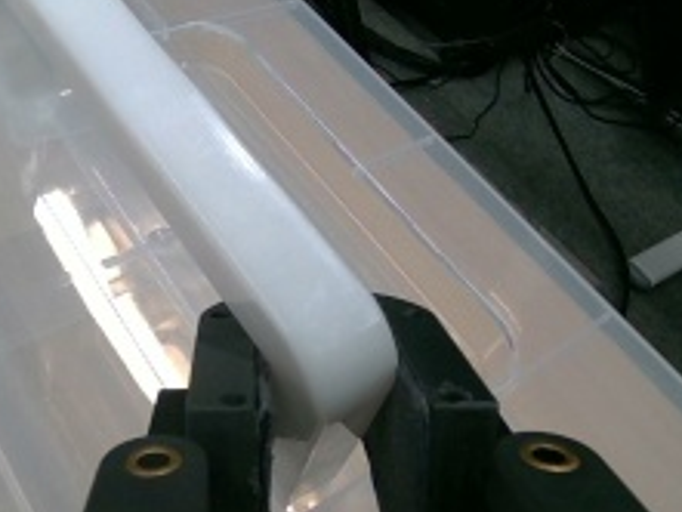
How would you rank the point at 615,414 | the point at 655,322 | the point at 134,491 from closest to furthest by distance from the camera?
the point at 134,491 < the point at 615,414 < the point at 655,322

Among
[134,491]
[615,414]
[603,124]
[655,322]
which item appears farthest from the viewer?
[603,124]

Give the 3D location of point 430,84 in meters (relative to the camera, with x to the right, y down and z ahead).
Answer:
(0.200, -0.395, 1.624)

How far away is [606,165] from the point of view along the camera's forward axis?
1.599m

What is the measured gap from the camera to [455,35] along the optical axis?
65.85 inches

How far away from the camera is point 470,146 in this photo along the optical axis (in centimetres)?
153.1

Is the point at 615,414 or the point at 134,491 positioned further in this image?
the point at 615,414

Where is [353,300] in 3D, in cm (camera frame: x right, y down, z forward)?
(0.1, 0.6, 9.2)

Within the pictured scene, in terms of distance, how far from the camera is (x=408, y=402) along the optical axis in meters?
0.084

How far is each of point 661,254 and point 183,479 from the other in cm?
151.6

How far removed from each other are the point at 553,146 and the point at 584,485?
1.615 metres

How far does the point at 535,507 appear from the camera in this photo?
66 millimetres

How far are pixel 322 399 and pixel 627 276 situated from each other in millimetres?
1433

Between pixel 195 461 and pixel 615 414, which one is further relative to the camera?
pixel 615 414

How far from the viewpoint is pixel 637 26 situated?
1859 mm

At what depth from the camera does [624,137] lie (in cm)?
167.9

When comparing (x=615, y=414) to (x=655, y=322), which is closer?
(x=615, y=414)

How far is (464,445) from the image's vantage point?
0.254 feet

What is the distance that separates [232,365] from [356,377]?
0.053 ft

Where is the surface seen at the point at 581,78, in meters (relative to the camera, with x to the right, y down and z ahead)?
(0.588, -0.437, 1.783)

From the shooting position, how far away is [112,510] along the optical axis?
0.060 meters

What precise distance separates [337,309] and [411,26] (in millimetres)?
1738
